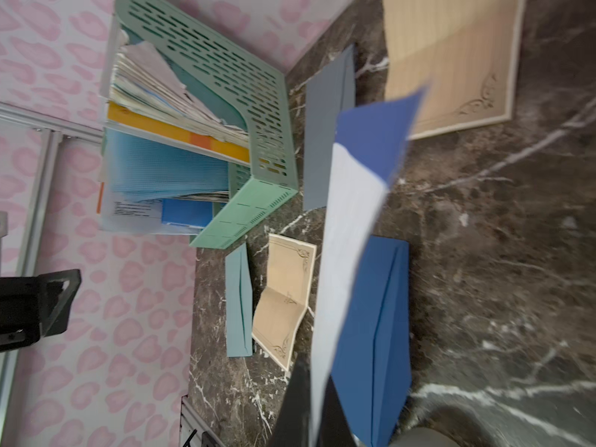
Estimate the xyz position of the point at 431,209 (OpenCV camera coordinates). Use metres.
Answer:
(0.137, -0.014, 0.252)

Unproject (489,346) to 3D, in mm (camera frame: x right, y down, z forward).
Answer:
(160, 96, 201)

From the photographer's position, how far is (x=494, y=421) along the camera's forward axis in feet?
0.635

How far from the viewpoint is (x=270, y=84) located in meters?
0.485

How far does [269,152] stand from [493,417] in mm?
399

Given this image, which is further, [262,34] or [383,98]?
[262,34]

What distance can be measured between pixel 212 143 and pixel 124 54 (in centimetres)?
13.4

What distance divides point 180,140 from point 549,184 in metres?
0.405

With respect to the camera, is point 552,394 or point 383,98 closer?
point 552,394

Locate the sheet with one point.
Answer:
[343,239]

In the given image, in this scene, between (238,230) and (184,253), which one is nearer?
(238,230)

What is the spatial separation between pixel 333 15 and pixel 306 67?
0.283 ft

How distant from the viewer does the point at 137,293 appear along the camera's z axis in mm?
786

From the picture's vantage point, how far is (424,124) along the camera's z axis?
0.265 m

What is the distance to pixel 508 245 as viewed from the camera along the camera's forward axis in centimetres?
19.9

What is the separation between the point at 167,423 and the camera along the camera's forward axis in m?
0.774

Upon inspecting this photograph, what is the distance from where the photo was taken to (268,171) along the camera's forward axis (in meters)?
0.406

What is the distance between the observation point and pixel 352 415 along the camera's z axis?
29.3 cm
